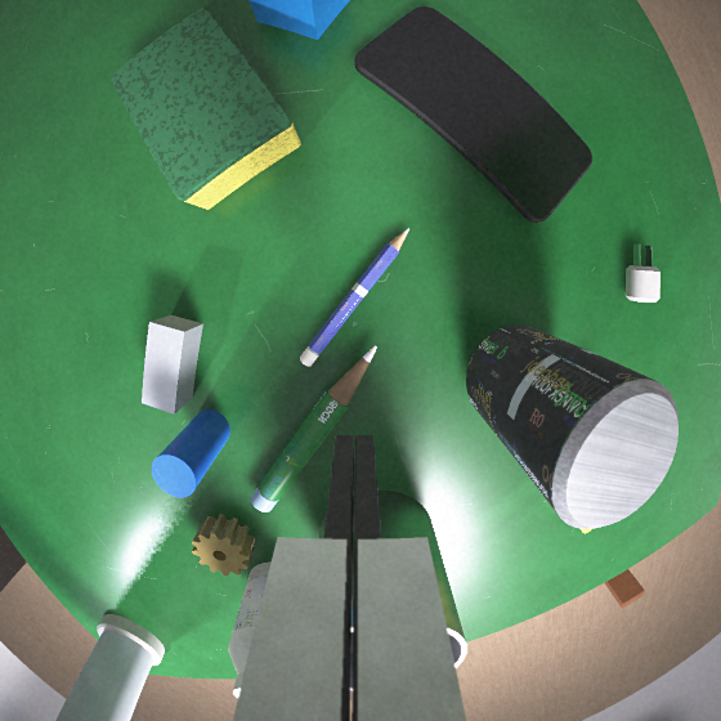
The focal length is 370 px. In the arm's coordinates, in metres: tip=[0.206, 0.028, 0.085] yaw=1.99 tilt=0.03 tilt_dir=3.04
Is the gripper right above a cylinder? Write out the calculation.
Cylinder: at (191, 453)
Where the gripper would land: (354, 391)
Error right in the picture ≈ -0.087 m
Error up in the picture ≈ -0.021 m
Picture right, in the arm's axes = (cos(yaw), sin(yaw)) = (cos(1.99), sin(1.99)) = (-0.407, 0.913)
Picture up, in the arm's axes = (-sin(yaw), cos(yaw)) = (-0.913, -0.407)
Move = error right × picture right + error up × picture up = -0.087 × (-0.407, 0.913) + (-0.021) × (-0.913, -0.407) = (0.055, -0.071) m
Goal = tip + move = (0.206, 0.028) + (0.055, -0.071) = (0.261, -0.043) m
Length of the move = √(0.055² + (-0.071)²) = 0.090 m
Lined up (within 0.02 m)? 0.090 ≥ 0.02, so no
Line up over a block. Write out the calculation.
Block: at (170, 362)
Where the gripper would land: (354, 391)
Error right in the picture ≈ -0.106 m
Error up in the picture ≈ 0.022 m
Picture right, in the arm's axes = (cos(yaw), sin(yaw)) = (cos(1.99), sin(1.99)) = (-0.407, 0.913)
Picture up, in the arm's axes = (-sin(yaw), cos(yaw)) = (-0.913, -0.407)
Move = error right × picture right + error up × picture up = -0.106 × (-0.407, 0.913) + 0.022 × (-0.913, -0.407) = (0.023, -0.106) m
Goal = tip + move = (0.206, 0.028) + (0.023, -0.106) = (0.229, -0.078) m
Length of the move = √(0.023² + (-0.106)²) = 0.108 m
Lined up before the move (within 0.02 m)? 0.108 ≥ 0.02, so no
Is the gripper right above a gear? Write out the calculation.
Gear: at (224, 541)
Where the gripper would land: (354, 391)
Error right in the picture ≈ -0.095 m
Error up in the picture ≈ -0.112 m
Picture right, in the arm's axes = (cos(yaw), sin(yaw)) = (cos(1.99), sin(1.99)) = (-0.407, 0.913)
Picture up, in the arm's axes = (-sin(yaw), cos(yaw)) = (-0.913, -0.407)
Move = error right × picture right + error up × picture up = -0.095 × (-0.407, 0.913) + (-0.112) × (-0.913, -0.407) = (0.141, -0.041) m
Goal = tip + move = (0.206, 0.028) + (0.141, -0.041) = (0.347, -0.013) m
Length of the move = √(0.141² + (-0.041)²) = 0.147 m
Lined up (within 0.02 m)? 0.147 ≥ 0.02, so no
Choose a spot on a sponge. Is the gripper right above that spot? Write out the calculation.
Sponge: at (204, 111)
Where the gripper would land: (354, 391)
Error right in the picture ≈ -0.077 m
Error up in the picture ≈ 0.158 m
Picture right, in the arm's axes = (cos(yaw), sin(yaw)) = (cos(1.99), sin(1.99)) = (-0.407, 0.913)
Picture up, in the arm's axes = (-sin(yaw), cos(yaw)) = (-0.913, -0.407)
Move = error right × picture right + error up × picture up = -0.077 × (-0.407, 0.913) + 0.158 × (-0.913, -0.407) = (-0.113, -0.135) m
Goal = tip + move = (0.206, 0.028) + (-0.113, -0.135) = (0.093, -0.107) m
Length of the move = √((-0.113)² + (-0.135)²) = 0.176 m
Lined up (within 0.02 m)? 0.176 ≥ 0.02, so no
